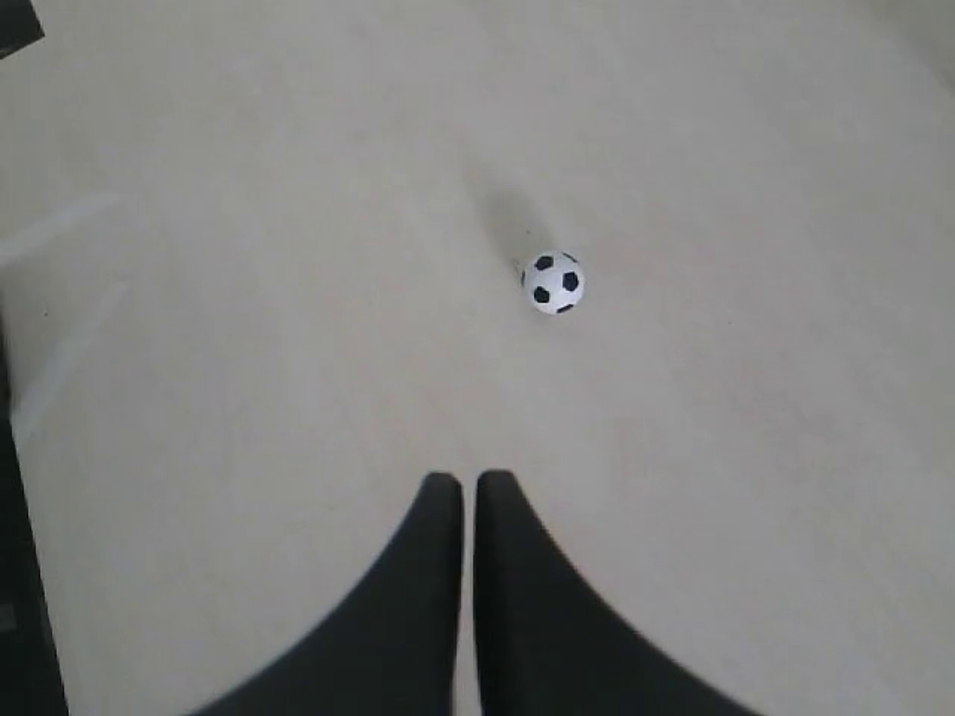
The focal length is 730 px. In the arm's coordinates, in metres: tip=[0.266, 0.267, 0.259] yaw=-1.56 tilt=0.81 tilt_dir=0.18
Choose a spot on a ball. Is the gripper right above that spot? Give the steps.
Ball: at (552, 276)
Spot straight below the gripper: (559, 624)
Offset right in the picture ≈ 0.006 m
Offset up in the picture ≈ 0.172 m
Picture right, in the arm's axes = (cos(yaw), sin(yaw)) = (cos(-1.56), sin(-1.56)) = (0.011, -1.000)
Picture up, in the arm's axes = (-sin(yaw), cos(yaw)) = (1.000, 0.011)
Move = offset right × picture right + offset up × picture up = 0.006 × (0.011, -1.000) + 0.172 × (1.000, 0.011) = (0.172, -0.004) m
Target = tip + move = (0.266, 0.267) + (0.172, -0.004) = (0.438, 0.263) m
Length of the move = √(0.172² + (-0.004)²) = 0.172 m
Lined up (within 0.02 m)? 0.172 ≥ 0.02, so no
